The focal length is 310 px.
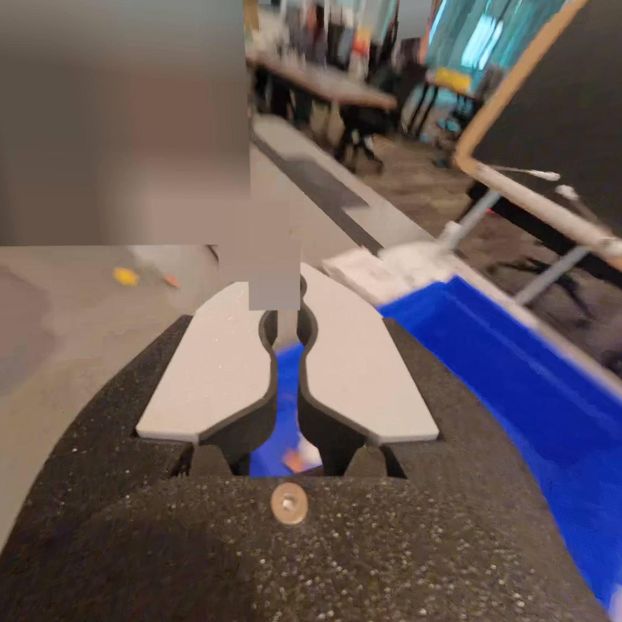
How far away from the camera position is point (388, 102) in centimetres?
244.0

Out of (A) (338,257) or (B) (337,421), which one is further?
(A) (338,257)

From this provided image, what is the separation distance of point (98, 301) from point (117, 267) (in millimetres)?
59

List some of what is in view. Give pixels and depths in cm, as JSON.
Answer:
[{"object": "yellow plate", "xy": [125, 276], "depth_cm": 35.5}, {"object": "blue bin", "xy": [519, 359], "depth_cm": 34.3}]

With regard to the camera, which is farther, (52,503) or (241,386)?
(241,386)

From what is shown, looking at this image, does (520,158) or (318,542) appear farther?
(520,158)

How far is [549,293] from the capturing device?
230.4 cm

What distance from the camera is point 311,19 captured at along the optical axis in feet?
10.051

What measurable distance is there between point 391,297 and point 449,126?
5810 mm

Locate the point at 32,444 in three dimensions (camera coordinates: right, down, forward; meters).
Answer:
(-0.214, 0.101, 0.230)

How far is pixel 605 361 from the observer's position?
6.169ft

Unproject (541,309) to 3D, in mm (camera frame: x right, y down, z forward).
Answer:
(1493, -28, 2155)

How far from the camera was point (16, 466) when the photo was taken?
0.720 ft

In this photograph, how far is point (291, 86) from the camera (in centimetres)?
256.2

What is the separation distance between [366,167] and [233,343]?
3.461 m

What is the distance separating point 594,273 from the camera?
1.484 metres

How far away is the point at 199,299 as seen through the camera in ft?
1.212

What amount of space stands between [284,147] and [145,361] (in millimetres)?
848
